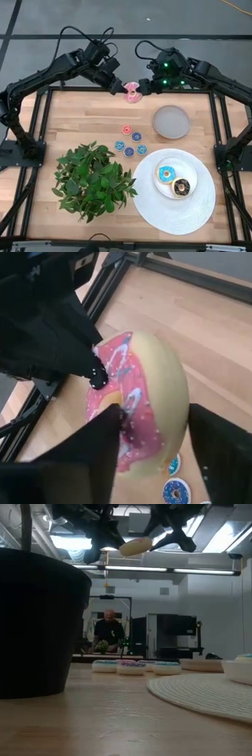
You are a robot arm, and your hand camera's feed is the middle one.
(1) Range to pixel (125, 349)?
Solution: I'd say 10.8 centimeters.
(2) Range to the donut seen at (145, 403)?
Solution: I'd say 9.6 centimeters.
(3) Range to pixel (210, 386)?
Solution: I'd say 39.4 centimeters.
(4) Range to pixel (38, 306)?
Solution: I'd say 13.3 centimeters.
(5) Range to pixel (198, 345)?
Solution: I'd say 42.5 centimeters.
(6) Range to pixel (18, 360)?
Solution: I'd say 15.2 centimeters.
